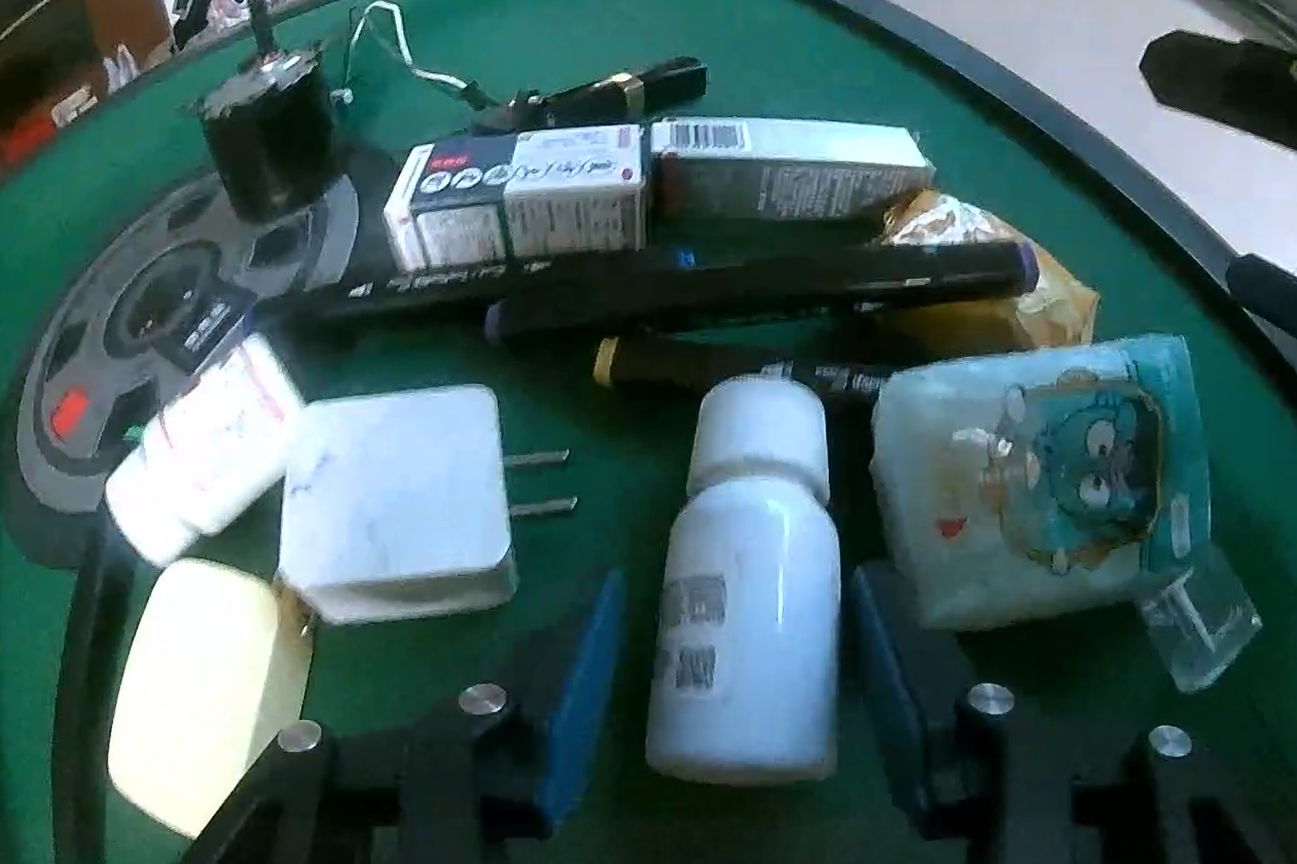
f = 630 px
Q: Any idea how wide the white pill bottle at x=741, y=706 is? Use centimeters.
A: roughly 3.1 centimeters
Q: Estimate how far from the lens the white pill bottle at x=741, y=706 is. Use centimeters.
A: roughly 9.3 centimeters
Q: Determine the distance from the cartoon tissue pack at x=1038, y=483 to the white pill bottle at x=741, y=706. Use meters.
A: roughly 0.072 meters
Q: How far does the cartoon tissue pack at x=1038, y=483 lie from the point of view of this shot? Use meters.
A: roughly 0.116 meters
